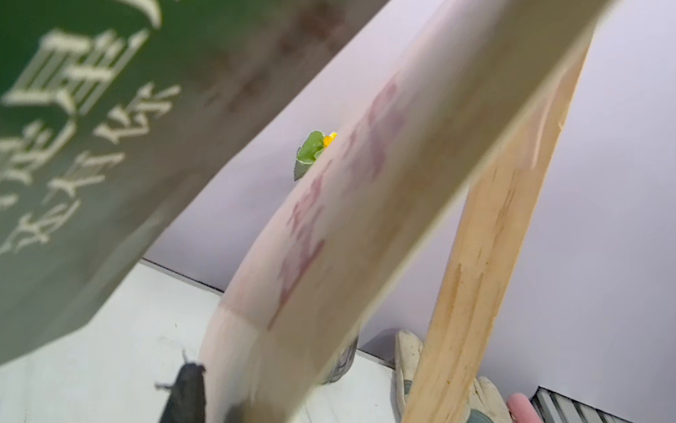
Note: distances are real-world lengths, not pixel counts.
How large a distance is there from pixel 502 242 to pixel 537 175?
0.115ft

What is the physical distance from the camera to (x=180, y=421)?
0.077 m

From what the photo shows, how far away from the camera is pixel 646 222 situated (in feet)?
2.077

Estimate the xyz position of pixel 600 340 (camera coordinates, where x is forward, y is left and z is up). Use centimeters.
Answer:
(70.0, -31.5, -14.3)

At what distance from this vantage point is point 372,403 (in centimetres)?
58.2

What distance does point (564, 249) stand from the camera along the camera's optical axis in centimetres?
65.1

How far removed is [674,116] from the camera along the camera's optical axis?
58.3cm

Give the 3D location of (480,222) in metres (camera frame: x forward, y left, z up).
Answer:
(0.251, -0.066, -0.003)

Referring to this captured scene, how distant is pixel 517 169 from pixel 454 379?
117mm

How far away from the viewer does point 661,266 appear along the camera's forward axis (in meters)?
0.654

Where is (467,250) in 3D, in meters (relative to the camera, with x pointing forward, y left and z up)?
(0.259, -0.062, -0.016)

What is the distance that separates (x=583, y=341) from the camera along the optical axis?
0.702 metres

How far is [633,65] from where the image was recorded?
561 millimetres

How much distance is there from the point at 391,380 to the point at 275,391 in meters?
0.574

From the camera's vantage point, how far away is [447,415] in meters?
0.297
